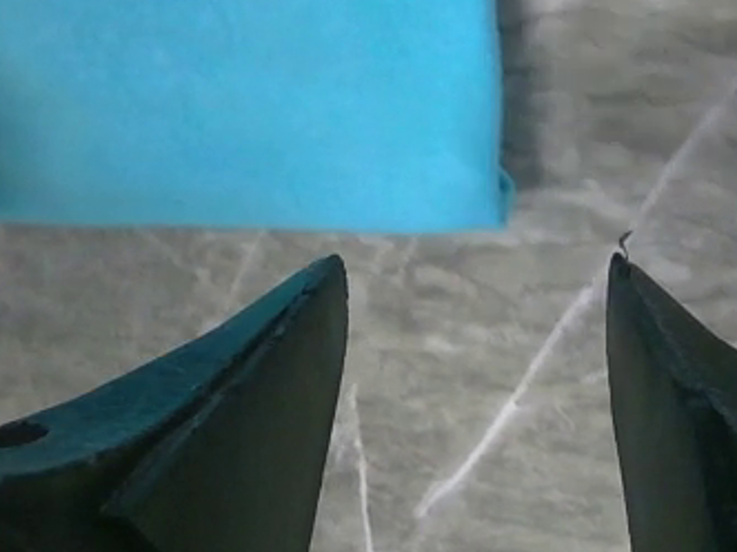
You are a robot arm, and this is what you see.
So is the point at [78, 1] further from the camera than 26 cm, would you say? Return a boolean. False
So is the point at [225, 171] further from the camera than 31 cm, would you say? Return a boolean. False
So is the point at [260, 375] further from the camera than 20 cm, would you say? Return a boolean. False
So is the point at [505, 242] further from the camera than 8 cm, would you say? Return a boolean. True
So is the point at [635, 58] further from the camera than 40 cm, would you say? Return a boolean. False
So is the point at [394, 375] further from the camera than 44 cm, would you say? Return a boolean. False
